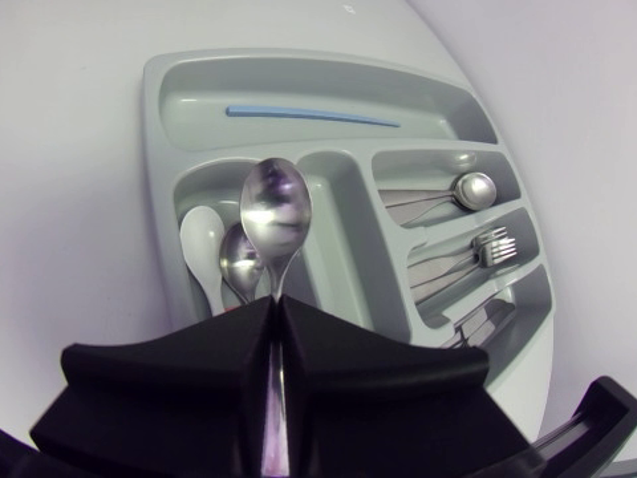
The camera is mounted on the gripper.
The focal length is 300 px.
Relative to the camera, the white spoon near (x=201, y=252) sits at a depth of 15.3 centimetres.
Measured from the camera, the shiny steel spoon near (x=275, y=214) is 11.6 centimetres away.
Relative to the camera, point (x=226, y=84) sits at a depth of 18.6 centimetres.
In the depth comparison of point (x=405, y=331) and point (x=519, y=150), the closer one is point (x=405, y=331).
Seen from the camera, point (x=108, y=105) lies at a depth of 15.3 centimetres.
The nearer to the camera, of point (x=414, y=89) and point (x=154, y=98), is point (x=154, y=98).
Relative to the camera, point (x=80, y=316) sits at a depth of 11.8 centimetres.
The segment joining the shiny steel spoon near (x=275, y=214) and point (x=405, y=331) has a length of 10.4 centimetres.
